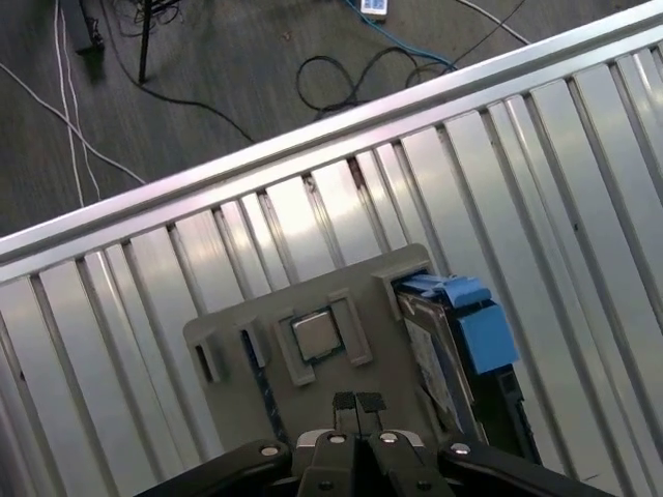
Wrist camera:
After rotating the photo 90 degrees counterclockwise, is the disk lower or higher than the small square chip at 313,333?
higher
If you faced the camera, which of your ears, right or left, would be farther from the disk?
right
If the camera were focused on the small square chip at 313,333, would switching to the disk mean focusing farther away?
no
